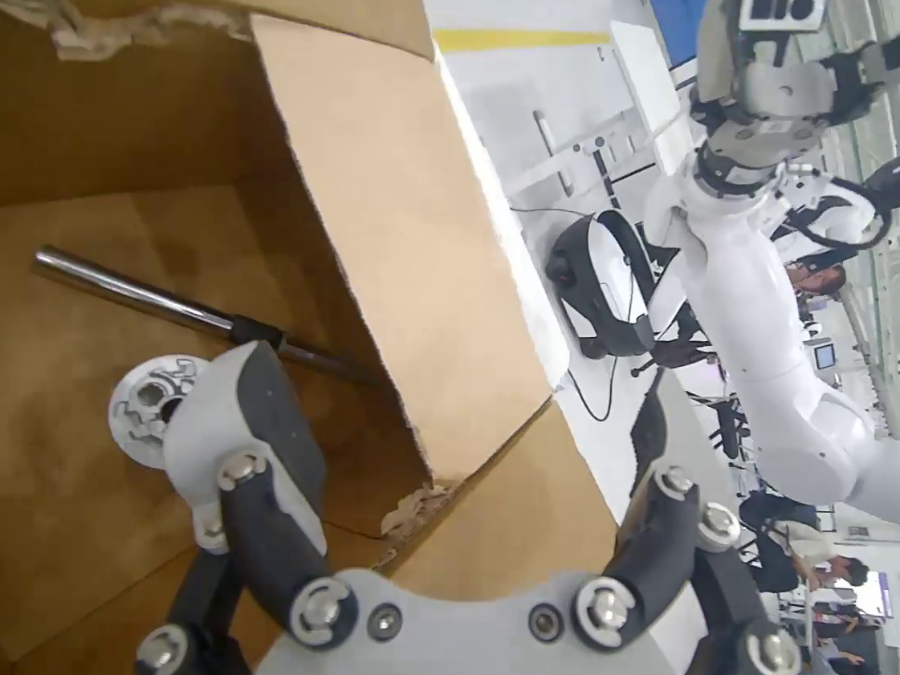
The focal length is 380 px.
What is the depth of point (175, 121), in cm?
18.5
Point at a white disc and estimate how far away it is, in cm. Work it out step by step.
Position in the image: (142, 402)
Opposite edges: (128, 455), (170, 355)
Apparent size = √((170 − 128)² + (455 − 355)²) = 108 px
Real size ≈ 5.8 cm
Distance = focal length × real size ÷ apparent size = 380 × 5.8 ÷ 108 = 20.4 cm
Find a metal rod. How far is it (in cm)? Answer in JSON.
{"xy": [129, 290], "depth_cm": 21.9}
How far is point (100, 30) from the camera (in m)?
0.12
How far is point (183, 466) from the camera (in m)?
0.08
